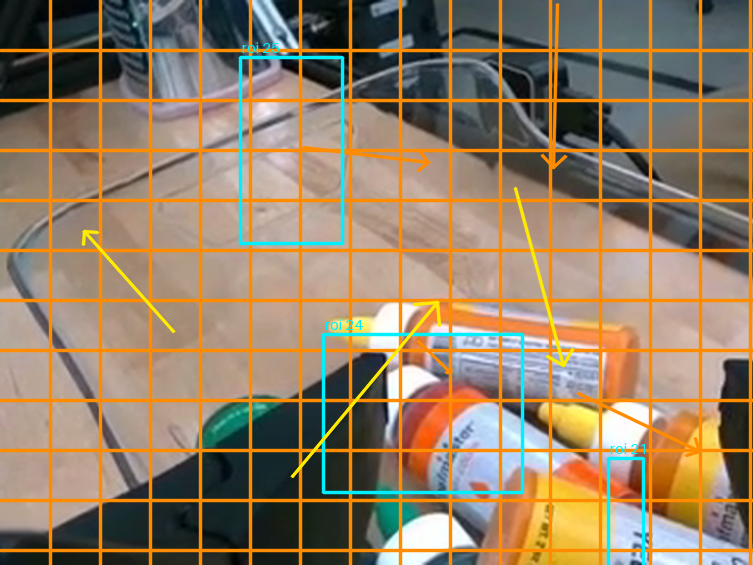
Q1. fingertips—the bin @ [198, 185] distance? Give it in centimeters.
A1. Around 43.3 cm.

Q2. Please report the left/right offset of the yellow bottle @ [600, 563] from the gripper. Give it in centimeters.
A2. Right: 1.9 cm.

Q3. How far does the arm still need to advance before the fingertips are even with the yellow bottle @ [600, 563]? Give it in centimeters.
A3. Around 4.8 cm.

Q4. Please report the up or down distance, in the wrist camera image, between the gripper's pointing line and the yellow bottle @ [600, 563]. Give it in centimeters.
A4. Down: 7.6 cm.

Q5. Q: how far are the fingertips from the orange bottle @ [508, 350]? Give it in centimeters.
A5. Around 15.9 cm.

